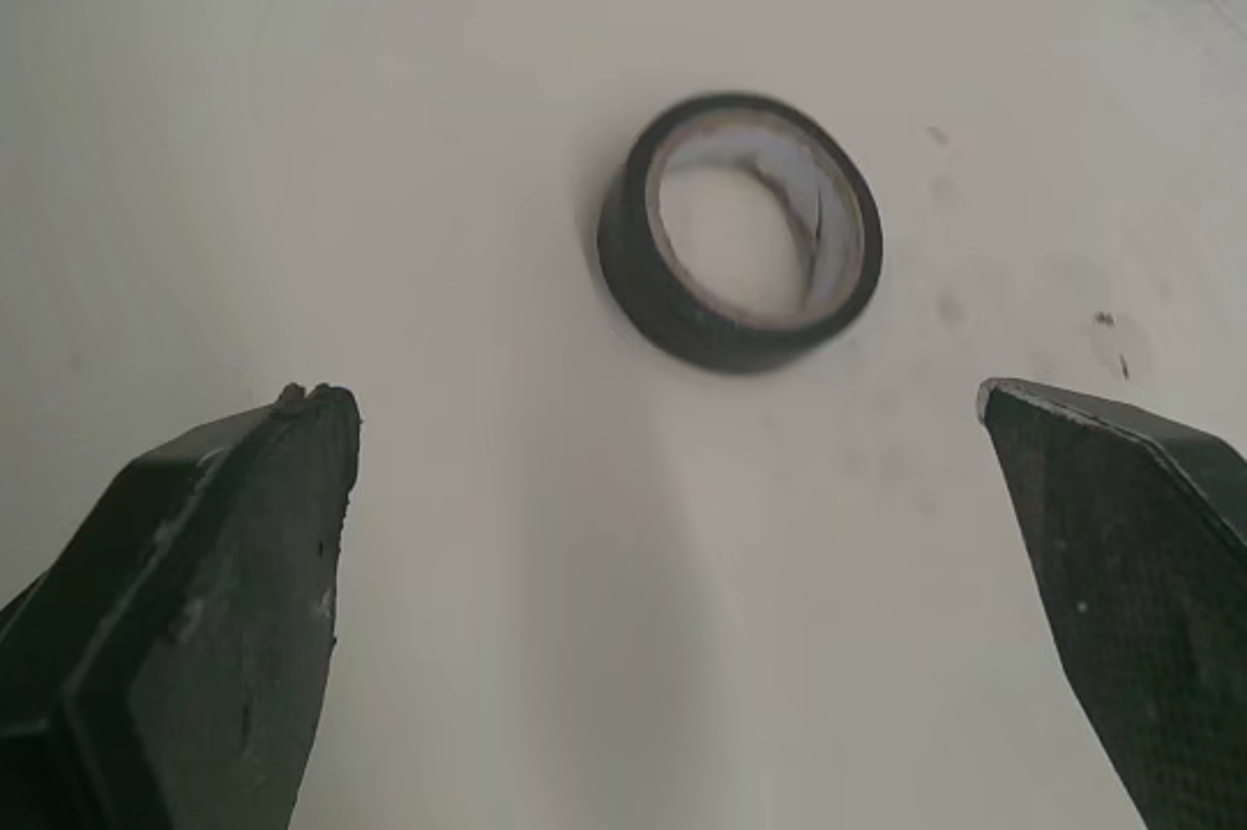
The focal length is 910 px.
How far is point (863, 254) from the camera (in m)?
0.158
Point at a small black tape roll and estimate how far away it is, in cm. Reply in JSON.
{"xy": [685, 333], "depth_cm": 14.9}
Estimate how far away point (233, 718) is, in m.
0.063
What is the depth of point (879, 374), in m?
0.161
